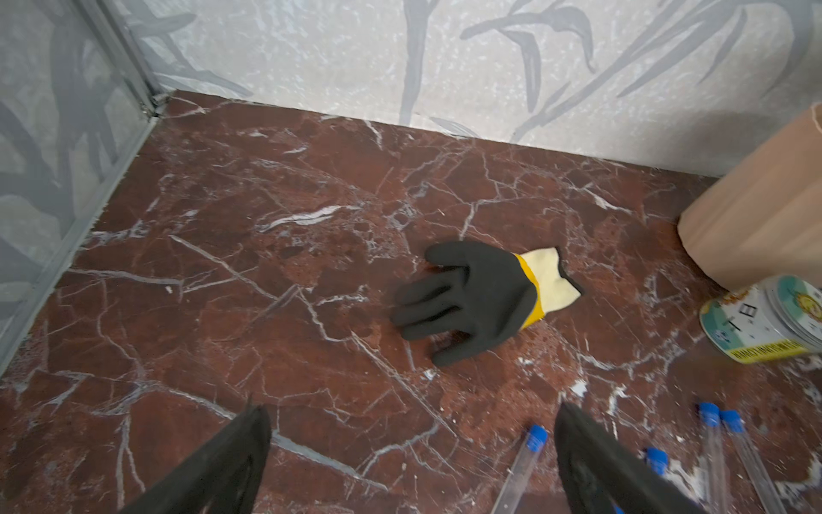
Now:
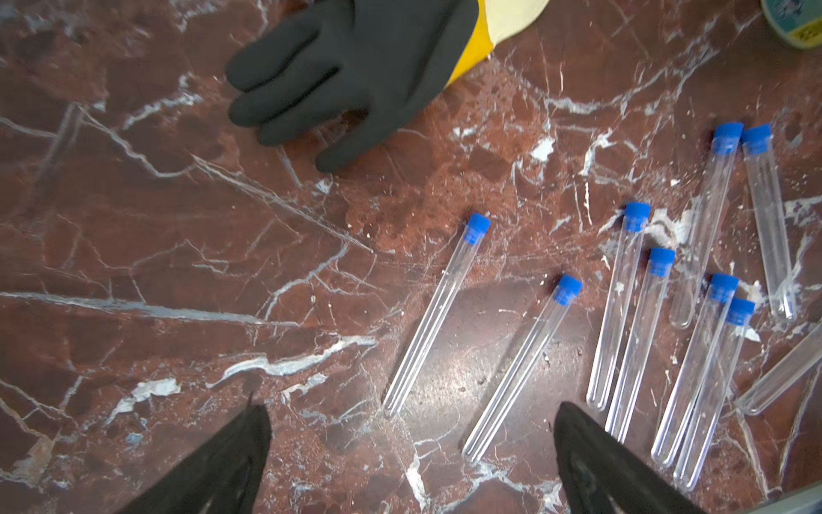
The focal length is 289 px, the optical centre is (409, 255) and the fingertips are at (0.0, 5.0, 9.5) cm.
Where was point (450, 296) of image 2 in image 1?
[514, 496]
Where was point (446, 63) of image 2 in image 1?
[519, 319]
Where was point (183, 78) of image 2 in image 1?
[361, 286]
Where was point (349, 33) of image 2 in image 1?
[463, 288]
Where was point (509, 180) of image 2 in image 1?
[557, 404]
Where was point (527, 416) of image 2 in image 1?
out of view
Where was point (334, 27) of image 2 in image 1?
[458, 285]
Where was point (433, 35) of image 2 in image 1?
[512, 302]
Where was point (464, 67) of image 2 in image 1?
[528, 323]
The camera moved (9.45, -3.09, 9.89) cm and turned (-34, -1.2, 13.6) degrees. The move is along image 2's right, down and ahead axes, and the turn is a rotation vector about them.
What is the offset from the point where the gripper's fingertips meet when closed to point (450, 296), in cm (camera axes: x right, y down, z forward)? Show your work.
Same point in image 1: (514, 496)
Lens distortion: small
Without the rotation = (514, 496) rotated by (34, 1.2, -13.6) degrees = (523, 263)
Parallax in x = 523 - 450 = 73 px
Pixels from centre = 523 - 409 = 114 px
Depth = (focal length · move right - pixels from centre · move ahead) / parallax = (289 · 9.45 - 114 · 9.89) / 73 = (2731.05 - 1127.46) / 73 = 1603.59 / 73 = 22.0 cm
Right of the camera ≈ 3.1 cm
Down from the camera ≈ 2.9 cm
Offset = (right, down, depth) - fingertips = (3.1, 2.9, 22.0) - (0.0, 5.0, 9.5) = (3.1, -2.1, 12.5) cm
If I closed now, would that point be between the fingertips? no
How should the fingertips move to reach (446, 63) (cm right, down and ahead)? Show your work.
Same point in image 1: (519, 319)
Lens distortion: small
Without the rotation = (519, 319) rotated by (34, 1.2, -13.6) degrees = (526, 110)
Parallax in x = 526 - 446 = 80 px
Pixels from centre = 526 - 409 = 117 px
Depth = (focal length · move right - pixels from centre · move ahead) / parallax = (289 · 9.45 - 117 · 9.89) / 80 = (2731.05 - 1157.13) / 80 = 1573.92 / 80 = 19.7 cm
Right of the camera ≈ 2.5 cm
Down from the camera ≈ -12.3 cm
Offset = (right, down, depth) - fingertips = (2.5, -12.3, 19.7) - (0.0, 5.0, 9.5) = (2.5, -17.3, 10.2) cm
If I closed now, would that point be between the fingertips? no
